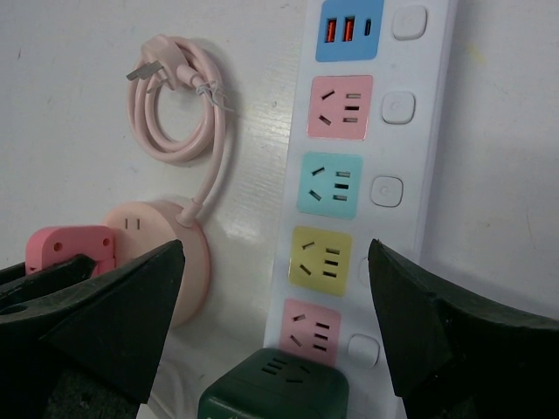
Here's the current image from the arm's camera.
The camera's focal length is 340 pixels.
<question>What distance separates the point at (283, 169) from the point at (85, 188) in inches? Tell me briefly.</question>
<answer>Estimated: 8.3 in.</answer>
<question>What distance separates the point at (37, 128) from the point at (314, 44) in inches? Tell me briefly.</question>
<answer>Estimated: 13.0 in.</answer>
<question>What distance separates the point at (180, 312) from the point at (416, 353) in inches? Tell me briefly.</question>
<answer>Estimated: 7.7 in.</answer>
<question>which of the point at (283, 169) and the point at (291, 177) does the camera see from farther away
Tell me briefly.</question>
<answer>That's the point at (283, 169).</answer>
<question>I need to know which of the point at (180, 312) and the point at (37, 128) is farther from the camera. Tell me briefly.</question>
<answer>I'd go with the point at (37, 128).</answer>
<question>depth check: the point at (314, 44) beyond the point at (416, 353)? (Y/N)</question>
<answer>Y</answer>
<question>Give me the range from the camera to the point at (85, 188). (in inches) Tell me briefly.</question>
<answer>I'd say 12.8 in.</answer>
